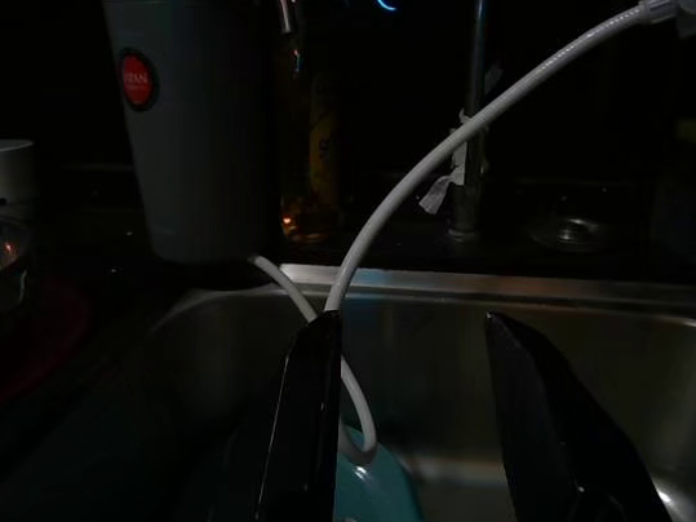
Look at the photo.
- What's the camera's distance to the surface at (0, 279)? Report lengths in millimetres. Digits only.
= 264
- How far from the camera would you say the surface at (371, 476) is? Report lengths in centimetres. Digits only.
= 47.7
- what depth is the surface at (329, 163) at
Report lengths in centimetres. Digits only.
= 48.1
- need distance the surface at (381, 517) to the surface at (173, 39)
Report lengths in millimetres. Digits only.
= 413
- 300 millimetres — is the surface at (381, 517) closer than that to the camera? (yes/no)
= No
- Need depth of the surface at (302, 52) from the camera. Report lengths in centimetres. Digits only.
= 43.6
